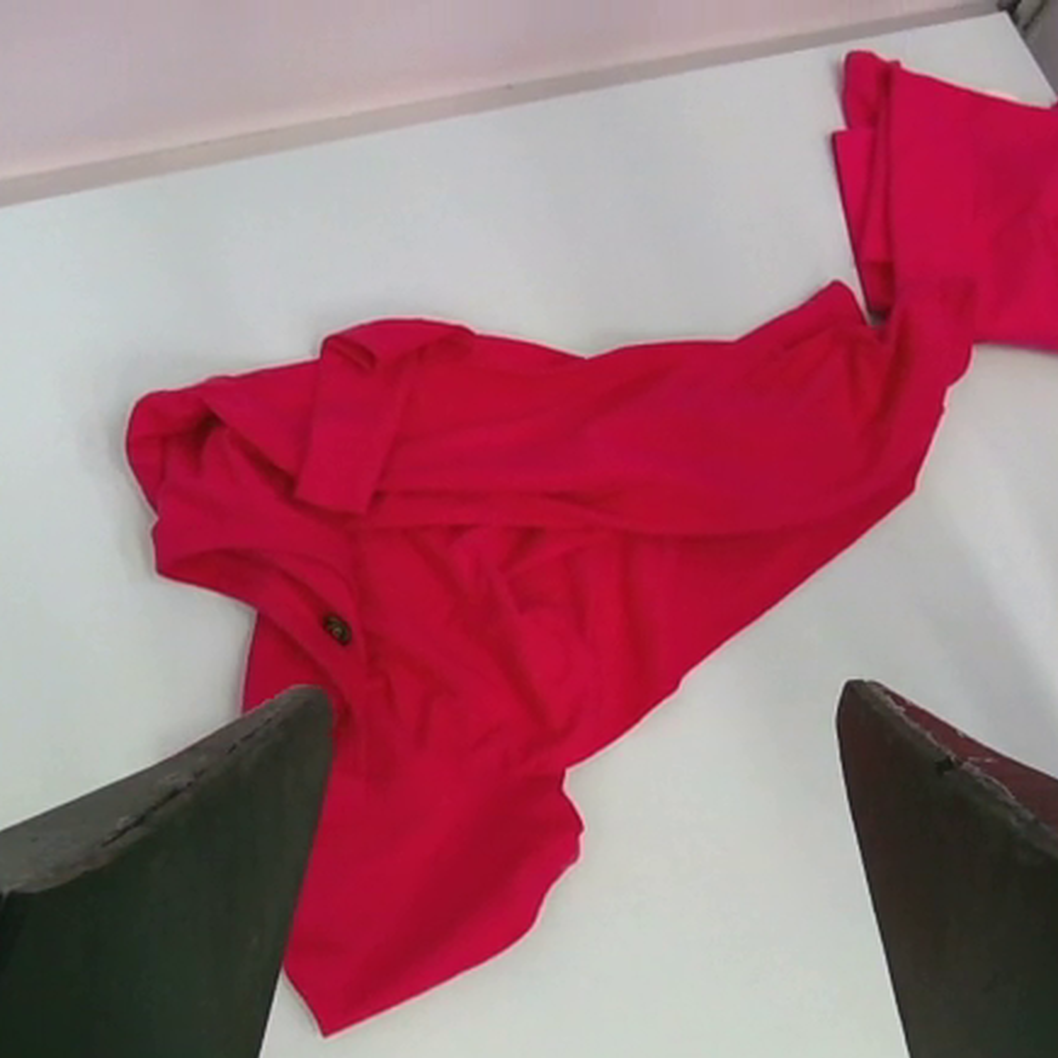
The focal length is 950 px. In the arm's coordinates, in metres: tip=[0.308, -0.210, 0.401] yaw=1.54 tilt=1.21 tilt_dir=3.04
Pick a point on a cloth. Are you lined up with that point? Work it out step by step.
Cloth: pixel (484, 535)
Going straight down, the gripper lands at: (455, 844)
Error right in the picture ≈ 0.010 m
Error up in the picture ≈ 0.173 m
Picture right, in the arm's axes = (cos(yaw), sin(yaw)) = (cos(1.54), sin(1.54)) = (0.031, 1.000)
Picture up, in the arm's axes = (-sin(yaw), cos(yaw)) = (-1.000, 0.031)
Move = error right × picture right + error up × picture up = 0.010 × (0.031, 1.000) + 0.173 × (-1.000, 0.031) = (-0.173, 0.015) m
Target = tip + move = (0.308, -0.210) + (-0.173, 0.015) = (0.135, -0.195) m
Length of the move = √((-0.173)² + 0.015²) = 0.174 m
Lined up (within 0.02 m)? 0.174 ≥ 0.02, so no
